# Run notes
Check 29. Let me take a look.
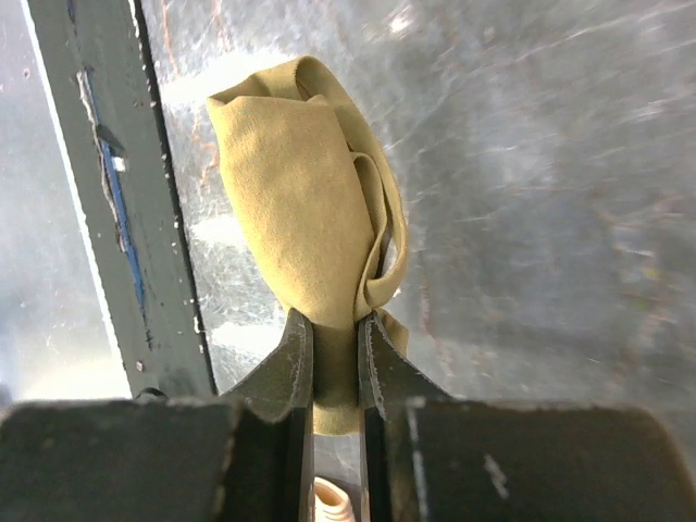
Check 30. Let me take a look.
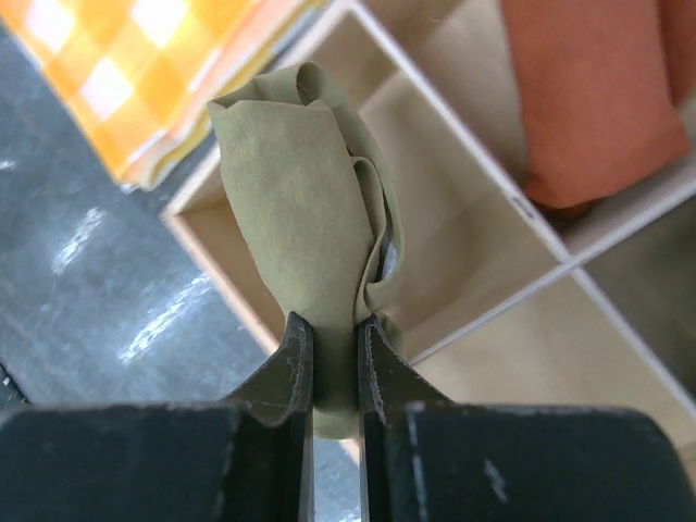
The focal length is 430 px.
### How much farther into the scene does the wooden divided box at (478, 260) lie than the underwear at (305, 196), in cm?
The wooden divided box at (478, 260) is farther by 6.4 cm.

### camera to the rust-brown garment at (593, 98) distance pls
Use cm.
Its depth is about 12.3 cm.

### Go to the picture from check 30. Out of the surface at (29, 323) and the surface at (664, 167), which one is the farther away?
I'd go with the surface at (29, 323).

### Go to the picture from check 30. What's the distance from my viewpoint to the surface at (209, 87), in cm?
That's 20.7 cm.

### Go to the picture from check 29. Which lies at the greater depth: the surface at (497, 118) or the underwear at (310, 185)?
The surface at (497, 118) is deeper.

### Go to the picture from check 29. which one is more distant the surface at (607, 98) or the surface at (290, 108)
The surface at (607, 98) is the farther one.

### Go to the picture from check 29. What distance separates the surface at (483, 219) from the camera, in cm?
Close to 17.3 cm.

